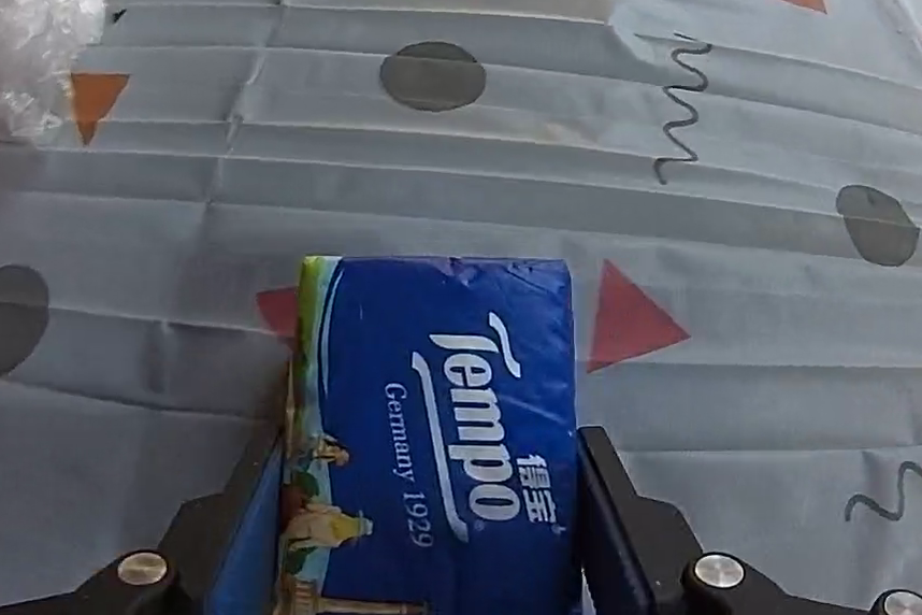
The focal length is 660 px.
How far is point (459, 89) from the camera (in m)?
0.185
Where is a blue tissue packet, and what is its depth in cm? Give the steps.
Pixel: (429, 467)
Edges: (287, 452), (576, 454)
Size in pixels = sqrt((576 - 287)^2 + (454 - 452)^2) = 289 px
True size: about 5.0 cm
Distance from the camera = focal length * true size / size in pixels = 660 * 5.0 / 289 = 11.4 cm
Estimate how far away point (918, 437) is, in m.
0.131
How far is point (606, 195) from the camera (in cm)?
16.7
